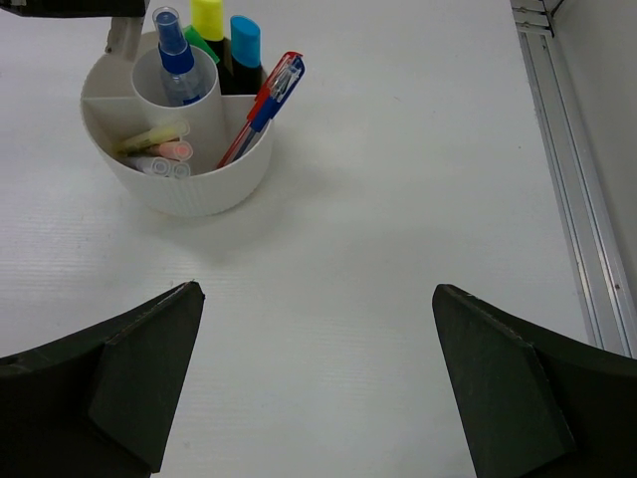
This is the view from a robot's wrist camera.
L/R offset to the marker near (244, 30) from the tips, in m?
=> Best guess: 0.054 m left.
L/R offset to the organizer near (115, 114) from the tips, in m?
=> Best guess: 0.158 m left.
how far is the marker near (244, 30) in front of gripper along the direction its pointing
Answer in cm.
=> 22.3 cm more.
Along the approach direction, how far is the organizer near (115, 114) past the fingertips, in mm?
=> Still 191 mm.
